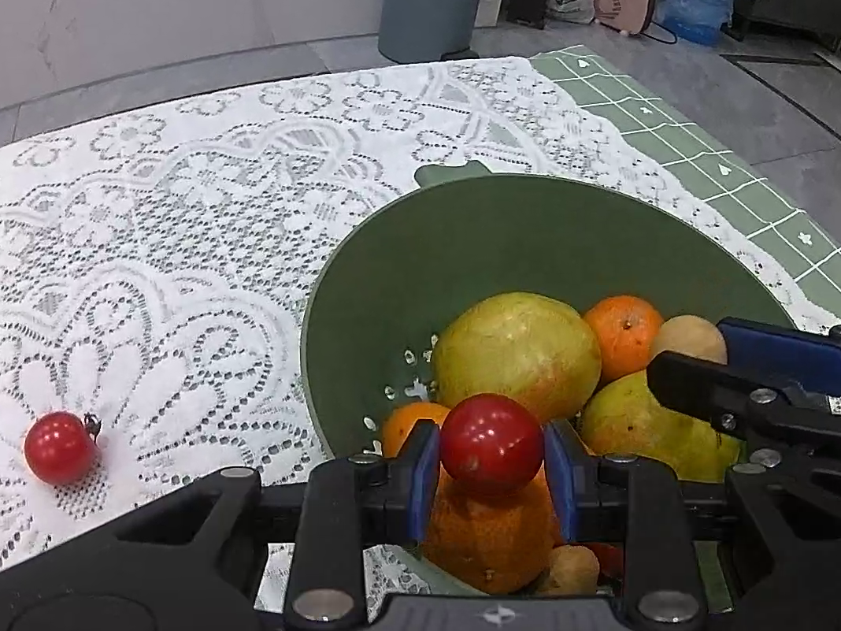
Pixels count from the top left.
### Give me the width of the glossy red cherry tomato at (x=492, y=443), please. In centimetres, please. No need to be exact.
3 centimetres

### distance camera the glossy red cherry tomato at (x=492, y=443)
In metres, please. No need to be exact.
0.14 metres

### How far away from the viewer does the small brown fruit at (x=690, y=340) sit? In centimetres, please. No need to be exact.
18 centimetres

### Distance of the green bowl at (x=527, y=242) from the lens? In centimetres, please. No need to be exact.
27 centimetres

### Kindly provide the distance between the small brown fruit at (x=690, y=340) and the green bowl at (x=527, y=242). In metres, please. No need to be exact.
0.11 metres

